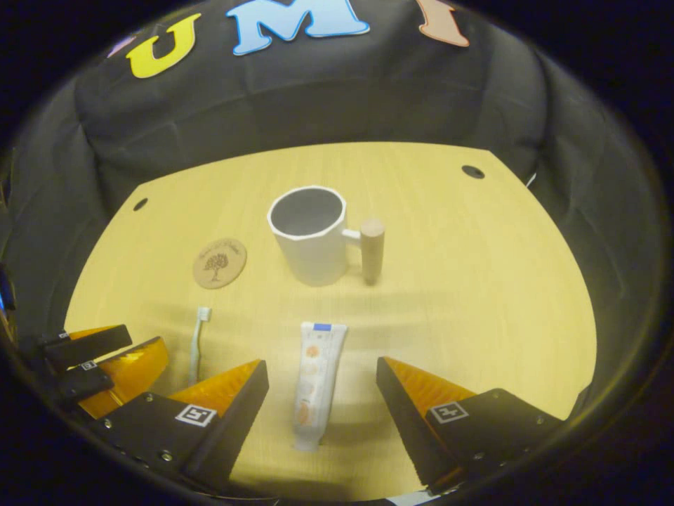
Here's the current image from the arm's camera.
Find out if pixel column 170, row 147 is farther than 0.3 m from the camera yes
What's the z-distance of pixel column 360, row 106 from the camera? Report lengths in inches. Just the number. 18.8
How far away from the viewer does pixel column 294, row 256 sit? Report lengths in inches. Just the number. 8.8
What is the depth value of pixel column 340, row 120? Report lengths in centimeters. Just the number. 51.4
